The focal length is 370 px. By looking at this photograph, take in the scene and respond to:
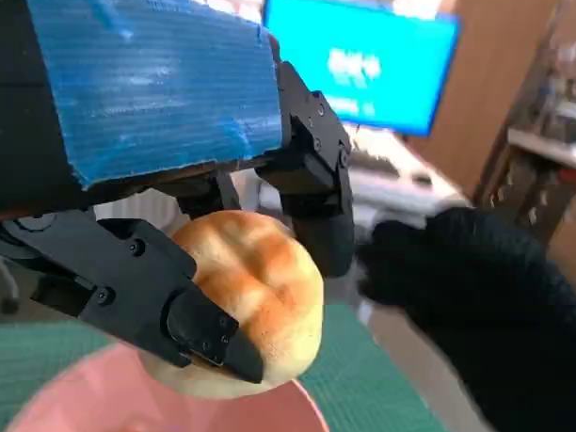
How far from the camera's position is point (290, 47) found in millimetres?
1082

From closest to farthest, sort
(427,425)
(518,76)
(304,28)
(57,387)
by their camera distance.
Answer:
(57,387), (427,425), (304,28), (518,76)

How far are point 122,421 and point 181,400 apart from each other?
0.153 ft

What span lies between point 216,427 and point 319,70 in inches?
39.98

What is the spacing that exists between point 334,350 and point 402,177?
797 mm

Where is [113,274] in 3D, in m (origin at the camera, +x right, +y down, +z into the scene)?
(-0.037, 0.012, 0.078)

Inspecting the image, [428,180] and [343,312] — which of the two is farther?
[428,180]

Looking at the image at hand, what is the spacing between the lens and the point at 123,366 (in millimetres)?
270

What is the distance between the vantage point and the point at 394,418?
39.3 cm

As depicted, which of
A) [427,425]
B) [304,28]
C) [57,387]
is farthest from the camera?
[304,28]

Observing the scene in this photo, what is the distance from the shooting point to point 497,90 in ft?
9.06

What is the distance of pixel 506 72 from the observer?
272.4 cm

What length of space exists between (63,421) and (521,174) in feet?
9.71

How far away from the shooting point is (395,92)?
3.664 ft

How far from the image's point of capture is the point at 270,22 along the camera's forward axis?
1.06 m

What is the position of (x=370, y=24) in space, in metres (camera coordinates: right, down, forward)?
(0.234, -0.546, 1.047)

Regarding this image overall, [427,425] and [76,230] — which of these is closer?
[76,230]

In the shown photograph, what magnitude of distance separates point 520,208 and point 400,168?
185.6 cm

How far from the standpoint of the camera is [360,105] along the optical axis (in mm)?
1136

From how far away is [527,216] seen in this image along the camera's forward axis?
2482 millimetres

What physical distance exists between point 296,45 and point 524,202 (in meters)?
2.22

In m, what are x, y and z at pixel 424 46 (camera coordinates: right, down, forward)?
(0.392, -0.488, 1.062)

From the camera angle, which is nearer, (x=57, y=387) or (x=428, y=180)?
(x=57, y=387)
